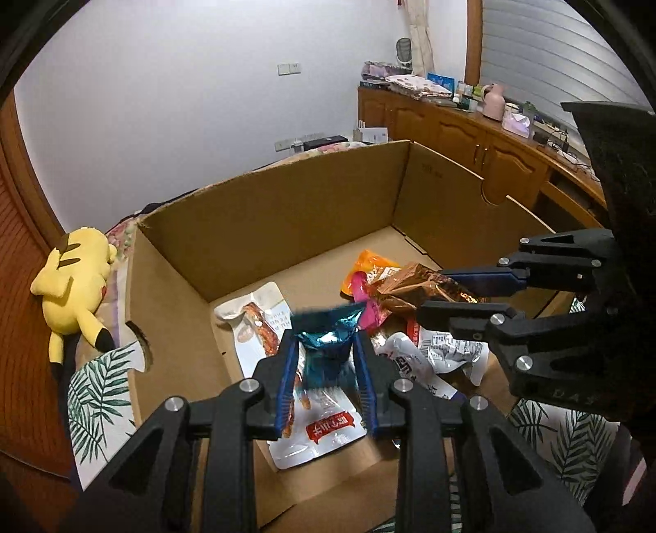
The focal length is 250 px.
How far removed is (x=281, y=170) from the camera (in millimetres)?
212

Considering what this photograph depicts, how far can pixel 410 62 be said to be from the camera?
4.736 feet

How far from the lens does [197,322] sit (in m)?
0.20

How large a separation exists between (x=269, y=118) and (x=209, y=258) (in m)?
1.76

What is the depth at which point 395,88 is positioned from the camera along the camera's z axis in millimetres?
1352

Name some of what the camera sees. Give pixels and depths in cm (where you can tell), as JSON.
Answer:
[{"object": "white packet", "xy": [324, 427], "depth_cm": 16.4}, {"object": "blue foil snack", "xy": [326, 340], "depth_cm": 11.3}, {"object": "leaf-print cover", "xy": [99, 394]}, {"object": "yellow plush toy", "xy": [74, 287]}, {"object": "open cardboard box", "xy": [287, 222], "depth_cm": 25.1}]

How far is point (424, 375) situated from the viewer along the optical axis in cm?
17.2

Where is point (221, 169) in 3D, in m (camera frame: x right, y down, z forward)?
(-0.780, -0.759, 1.642)

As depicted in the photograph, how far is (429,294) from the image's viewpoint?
13.3 cm

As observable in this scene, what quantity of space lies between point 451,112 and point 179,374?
162.6cm

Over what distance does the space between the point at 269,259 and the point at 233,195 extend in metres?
0.09

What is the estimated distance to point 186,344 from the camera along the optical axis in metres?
0.16

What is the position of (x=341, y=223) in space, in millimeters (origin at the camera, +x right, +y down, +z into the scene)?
(18, -57, 290)

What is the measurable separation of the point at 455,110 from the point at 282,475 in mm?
1732

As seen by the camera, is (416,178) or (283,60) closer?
(416,178)

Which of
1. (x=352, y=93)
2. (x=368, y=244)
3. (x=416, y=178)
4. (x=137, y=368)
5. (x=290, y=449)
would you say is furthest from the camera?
(x=352, y=93)

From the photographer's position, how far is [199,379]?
0.15 meters

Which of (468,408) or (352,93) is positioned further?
(352,93)
